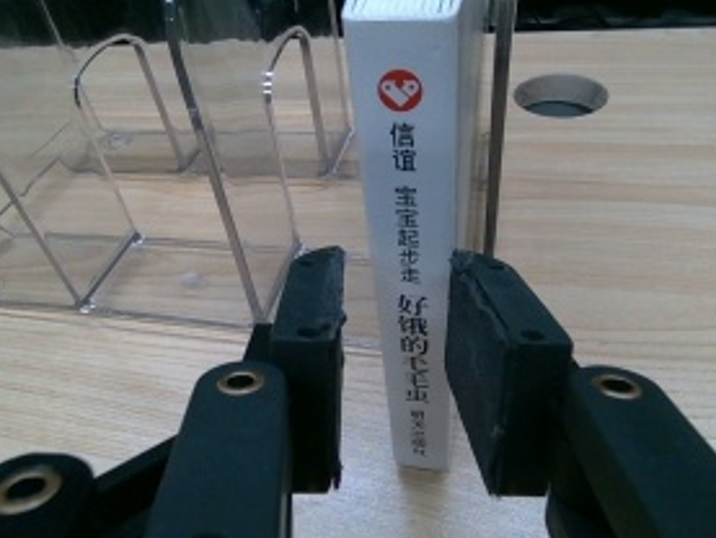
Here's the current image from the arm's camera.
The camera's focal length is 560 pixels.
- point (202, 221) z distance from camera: 27.3 centimetres.
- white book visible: Yes.
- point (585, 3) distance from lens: 185.4 centimetres.
